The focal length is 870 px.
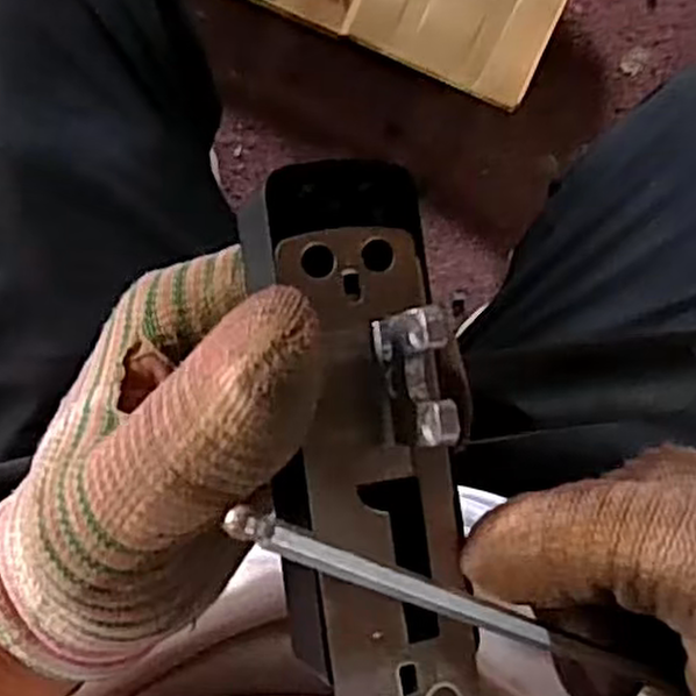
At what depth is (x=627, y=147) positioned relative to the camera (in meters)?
0.51

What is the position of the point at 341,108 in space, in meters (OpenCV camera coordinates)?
(-0.009, -0.241, 0.873)

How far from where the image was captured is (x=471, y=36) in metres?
0.84

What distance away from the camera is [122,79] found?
375 mm

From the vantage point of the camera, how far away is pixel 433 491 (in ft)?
0.54

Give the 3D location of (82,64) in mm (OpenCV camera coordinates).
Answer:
(-115, -122, 365)

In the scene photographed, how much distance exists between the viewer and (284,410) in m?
0.15

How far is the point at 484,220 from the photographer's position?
2.990ft

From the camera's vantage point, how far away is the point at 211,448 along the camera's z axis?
148 millimetres

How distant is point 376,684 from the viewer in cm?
15.8

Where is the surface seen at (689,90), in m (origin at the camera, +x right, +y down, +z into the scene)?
(0.192, -0.147, 0.508)

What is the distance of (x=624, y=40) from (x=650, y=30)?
2.9 cm

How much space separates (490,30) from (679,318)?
509 mm

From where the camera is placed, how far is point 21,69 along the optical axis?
1.155 ft
